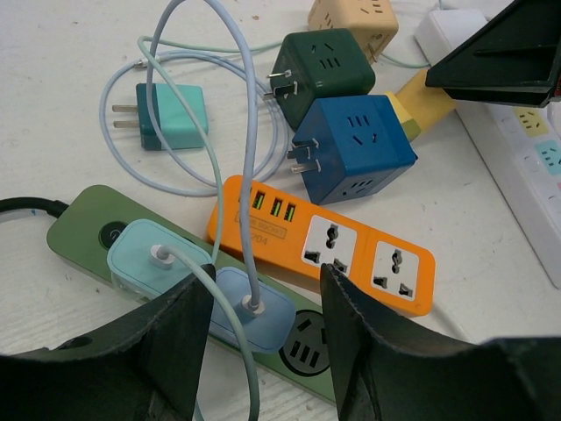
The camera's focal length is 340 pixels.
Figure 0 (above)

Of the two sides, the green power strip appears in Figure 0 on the left.
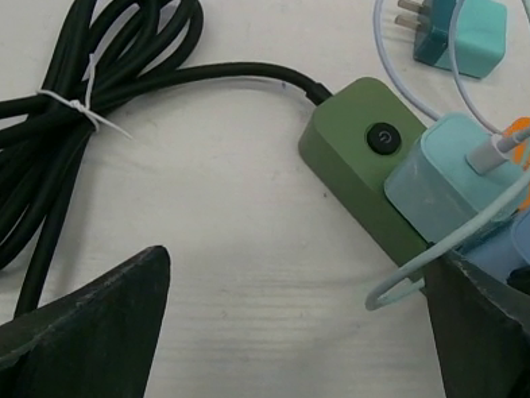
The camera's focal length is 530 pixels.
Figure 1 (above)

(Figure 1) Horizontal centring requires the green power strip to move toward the left.
